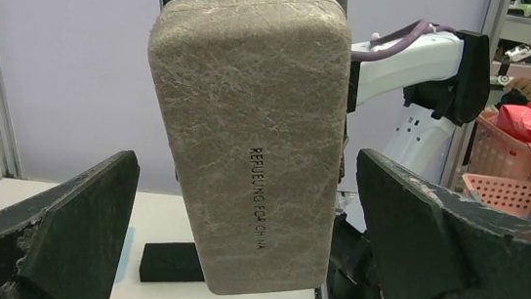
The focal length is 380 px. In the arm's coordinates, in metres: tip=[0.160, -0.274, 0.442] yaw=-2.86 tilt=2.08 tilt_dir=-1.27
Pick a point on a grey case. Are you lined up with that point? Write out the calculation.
Grey case: at (250, 64)
Going straight down, the gripper lands at: (244, 186)
Offset right in the image ~ 0.001 m
Offset up in the image ~ -0.017 m (measured parallel to the ground, though from here the point appears above the landing spot)
Image right, in the arm's axes = (cos(yaw), sin(yaw)) = (cos(-2.86), sin(-2.86)) = (-0.961, -0.278)
Image up, in the arm's axes = (-sin(yaw), cos(yaw)) = (0.278, -0.961)
Move = offset right * image right + offset up * image up = 0.001 * (-0.961, -0.278) + (-0.017) * (0.278, -0.961) = (-0.006, 0.016) m
New position = tip + move = (0.160, -0.274) + (-0.006, 0.016) = (0.154, -0.258) m
Distance to move = sqrt((-0.006)**2 + 0.016**2) = 0.017 m
Lined up (within 0.02 m)? 0.017 < 0.02, so yes
